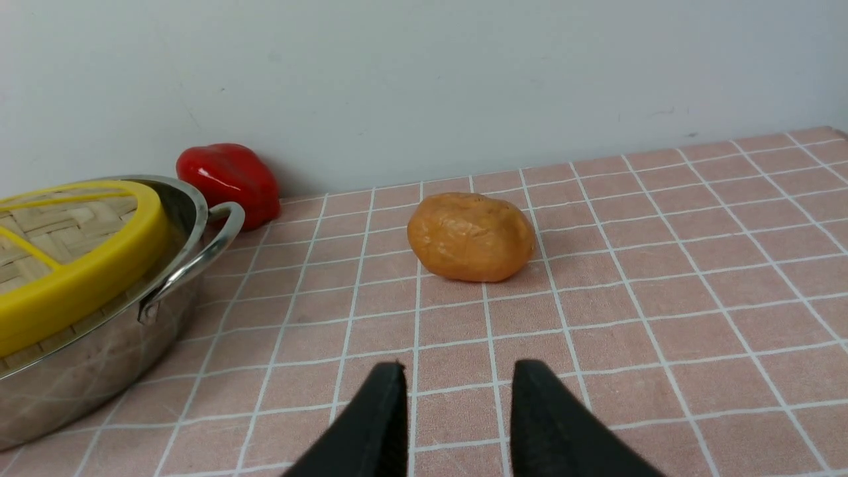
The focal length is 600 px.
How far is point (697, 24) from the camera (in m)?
0.51
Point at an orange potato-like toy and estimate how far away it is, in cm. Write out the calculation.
Position in the image: (469, 230)
Opposite edges: (407, 237), (534, 237)
Apparent size = 534 − 407 = 127 px
Actual size ≈ 9.3 cm
Depth = focal length × actual size / apparent size = 600 × 9.3 / 127 = 43.9 cm
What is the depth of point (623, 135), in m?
0.57
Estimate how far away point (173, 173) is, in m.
0.61
